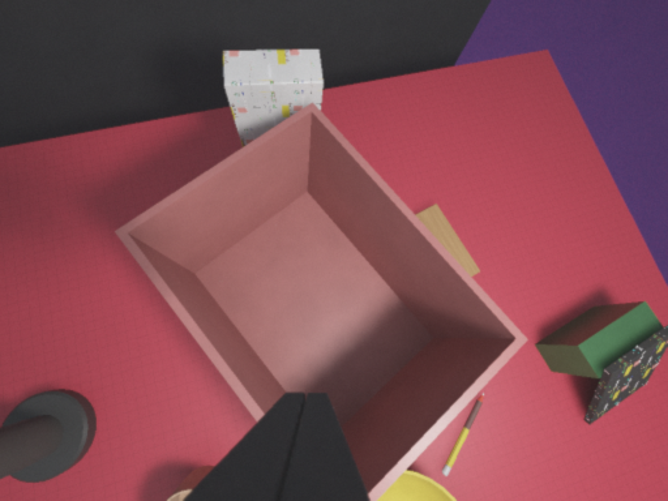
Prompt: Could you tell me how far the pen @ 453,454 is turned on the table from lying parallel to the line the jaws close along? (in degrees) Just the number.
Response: 57

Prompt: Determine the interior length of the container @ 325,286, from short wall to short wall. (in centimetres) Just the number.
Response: 26.1

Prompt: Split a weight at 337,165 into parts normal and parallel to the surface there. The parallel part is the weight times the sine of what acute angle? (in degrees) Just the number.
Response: 90

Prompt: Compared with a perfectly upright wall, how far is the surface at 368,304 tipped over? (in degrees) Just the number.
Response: 90

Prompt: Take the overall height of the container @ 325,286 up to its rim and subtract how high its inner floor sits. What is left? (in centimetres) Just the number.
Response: 17.6

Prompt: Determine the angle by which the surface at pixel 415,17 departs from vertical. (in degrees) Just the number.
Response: 0

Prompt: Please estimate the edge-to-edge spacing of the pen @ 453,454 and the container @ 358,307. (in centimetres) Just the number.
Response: 8.5

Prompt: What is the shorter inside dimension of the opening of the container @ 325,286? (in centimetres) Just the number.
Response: 18.5

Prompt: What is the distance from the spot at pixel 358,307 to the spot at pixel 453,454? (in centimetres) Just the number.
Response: 20.9

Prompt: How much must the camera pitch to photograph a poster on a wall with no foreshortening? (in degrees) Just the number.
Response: 75

